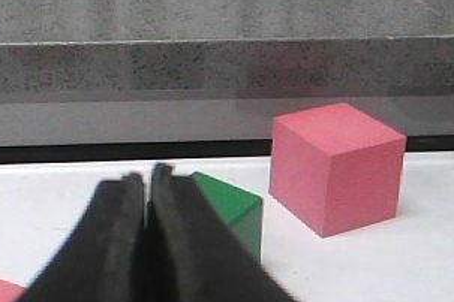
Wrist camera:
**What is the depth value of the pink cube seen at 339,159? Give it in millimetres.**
Around 453 millimetres.

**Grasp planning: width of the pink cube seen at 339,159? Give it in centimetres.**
Looks like 8.4 centimetres.

